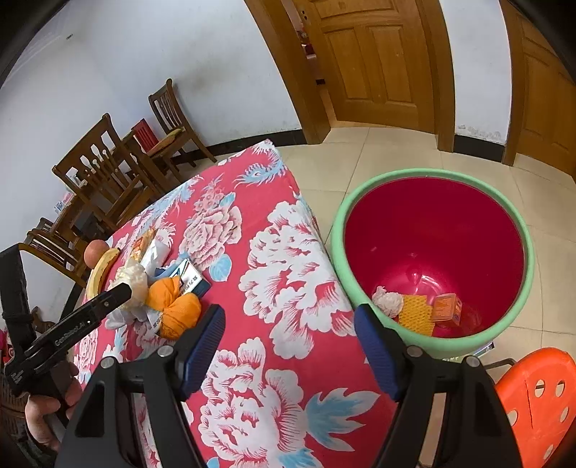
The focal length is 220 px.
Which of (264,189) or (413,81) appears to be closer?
(264,189)

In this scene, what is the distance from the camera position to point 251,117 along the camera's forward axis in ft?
4.651

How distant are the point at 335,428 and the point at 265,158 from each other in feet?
1.311

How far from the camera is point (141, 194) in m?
1.062

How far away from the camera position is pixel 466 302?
0.303 metres

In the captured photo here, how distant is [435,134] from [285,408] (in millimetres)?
1611

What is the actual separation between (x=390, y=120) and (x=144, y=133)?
7.449 feet

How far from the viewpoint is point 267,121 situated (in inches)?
55.44

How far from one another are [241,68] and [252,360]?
5.207 feet

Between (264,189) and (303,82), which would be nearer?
(264,189)

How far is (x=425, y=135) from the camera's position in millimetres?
1103

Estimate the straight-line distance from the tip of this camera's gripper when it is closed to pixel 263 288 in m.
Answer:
0.090

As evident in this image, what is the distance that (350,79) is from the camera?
114.3 centimetres

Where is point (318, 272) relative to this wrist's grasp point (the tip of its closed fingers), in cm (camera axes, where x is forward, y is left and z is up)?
(7.4, -2.7, 1.6)

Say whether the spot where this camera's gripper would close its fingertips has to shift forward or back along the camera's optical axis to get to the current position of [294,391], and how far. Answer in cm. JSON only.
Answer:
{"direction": "forward", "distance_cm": 1.9}

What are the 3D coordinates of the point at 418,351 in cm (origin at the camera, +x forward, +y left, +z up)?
(7.0, -5.1, -4.0)

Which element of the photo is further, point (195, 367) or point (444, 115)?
point (444, 115)

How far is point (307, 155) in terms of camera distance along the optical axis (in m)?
1.358

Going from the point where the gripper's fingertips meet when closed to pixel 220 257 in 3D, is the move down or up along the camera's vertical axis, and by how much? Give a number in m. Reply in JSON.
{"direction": "up", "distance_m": 0.028}

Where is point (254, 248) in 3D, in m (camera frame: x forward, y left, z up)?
(0.250, 0.039, 0.003)

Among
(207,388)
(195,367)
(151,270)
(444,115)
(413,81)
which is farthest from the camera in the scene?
(413,81)

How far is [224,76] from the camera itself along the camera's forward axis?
1143 millimetres

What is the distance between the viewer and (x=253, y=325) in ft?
0.638

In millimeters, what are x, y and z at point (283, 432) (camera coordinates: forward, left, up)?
(129, 4, -142)

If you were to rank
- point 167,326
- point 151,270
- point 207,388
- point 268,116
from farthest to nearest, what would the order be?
1. point 268,116
2. point 151,270
3. point 167,326
4. point 207,388

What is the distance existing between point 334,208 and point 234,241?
2.694 feet

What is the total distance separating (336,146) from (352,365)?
1.421 meters
